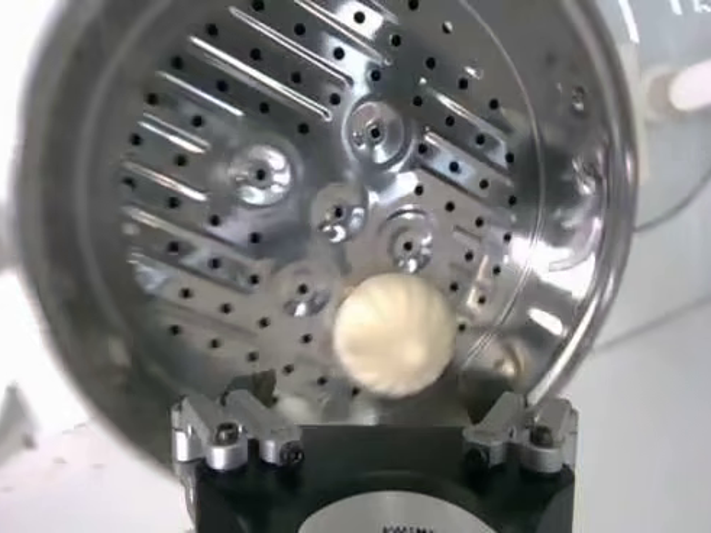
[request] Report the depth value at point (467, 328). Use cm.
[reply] 33 cm.
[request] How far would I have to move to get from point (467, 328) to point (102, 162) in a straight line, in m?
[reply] 0.25 m.
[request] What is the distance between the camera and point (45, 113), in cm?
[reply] 18 cm.
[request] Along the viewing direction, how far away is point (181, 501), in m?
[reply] 0.46 m.
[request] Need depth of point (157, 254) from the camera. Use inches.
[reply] 10 in.
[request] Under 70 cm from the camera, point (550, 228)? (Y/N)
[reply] Y.
